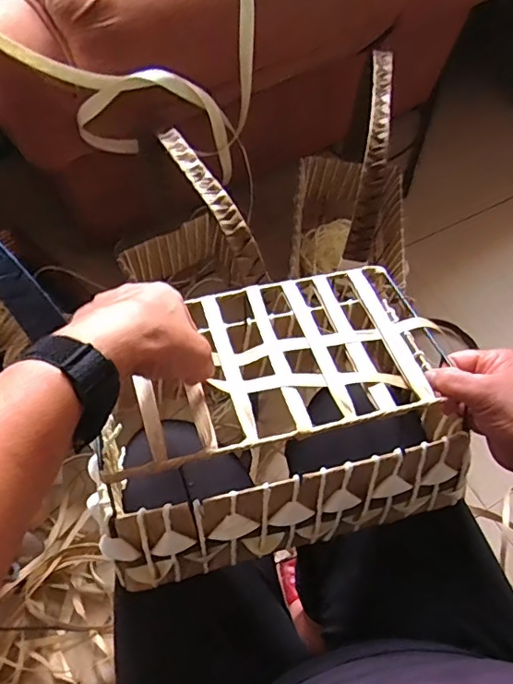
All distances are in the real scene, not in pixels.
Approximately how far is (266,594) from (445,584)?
175 millimetres

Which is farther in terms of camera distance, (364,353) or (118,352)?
(364,353)

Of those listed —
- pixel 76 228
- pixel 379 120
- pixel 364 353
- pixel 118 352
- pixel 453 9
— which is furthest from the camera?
pixel 453 9

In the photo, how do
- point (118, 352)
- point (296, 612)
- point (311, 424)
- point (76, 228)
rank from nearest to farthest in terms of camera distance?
point (118, 352) < point (311, 424) < point (296, 612) < point (76, 228)

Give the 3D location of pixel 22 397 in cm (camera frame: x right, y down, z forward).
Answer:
(-11.2, 2.8, 25.3)

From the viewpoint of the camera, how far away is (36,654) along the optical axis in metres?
0.779

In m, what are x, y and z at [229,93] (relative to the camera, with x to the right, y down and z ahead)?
(-0.041, -0.398, 0.926)

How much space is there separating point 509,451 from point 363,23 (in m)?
1.027

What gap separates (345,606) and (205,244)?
868 millimetres

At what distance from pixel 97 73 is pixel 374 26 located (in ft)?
1.982

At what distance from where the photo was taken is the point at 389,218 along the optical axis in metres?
1.212

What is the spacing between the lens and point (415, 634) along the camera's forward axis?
1.387ft

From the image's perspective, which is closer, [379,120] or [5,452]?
[5,452]

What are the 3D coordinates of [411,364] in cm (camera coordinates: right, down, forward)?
(13.1, 2.1, 43.0)

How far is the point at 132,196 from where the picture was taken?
1145 mm

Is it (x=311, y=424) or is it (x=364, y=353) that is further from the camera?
(x=364, y=353)

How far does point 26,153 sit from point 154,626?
2.665ft

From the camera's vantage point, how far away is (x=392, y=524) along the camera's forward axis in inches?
18.66

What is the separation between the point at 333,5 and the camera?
1062mm

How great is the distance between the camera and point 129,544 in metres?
0.398

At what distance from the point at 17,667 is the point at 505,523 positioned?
81.7 cm

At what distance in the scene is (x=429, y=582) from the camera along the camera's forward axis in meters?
0.447

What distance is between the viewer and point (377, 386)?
417 mm
